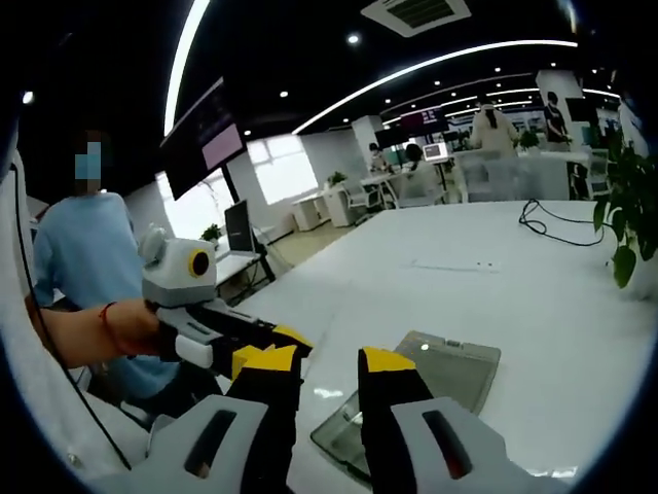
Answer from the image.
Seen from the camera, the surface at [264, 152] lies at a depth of 16.2 feet.
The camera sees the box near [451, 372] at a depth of 0.8 feet.
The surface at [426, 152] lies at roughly 7.8 feet from the camera.
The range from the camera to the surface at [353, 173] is 20.2 feet.
